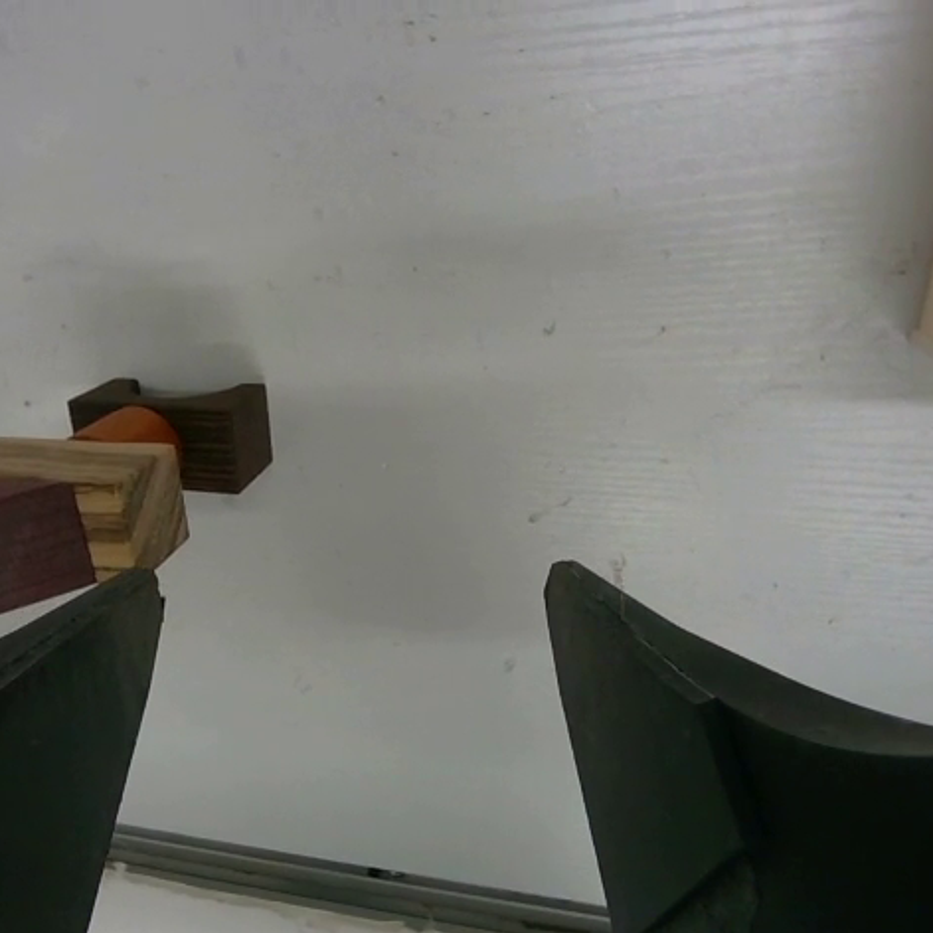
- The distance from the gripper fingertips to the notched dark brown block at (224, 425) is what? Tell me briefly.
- roughly 0.109 metres
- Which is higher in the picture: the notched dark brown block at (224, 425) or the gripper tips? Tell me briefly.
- The notched dark brown block at (224, 425) is higher in the picture.
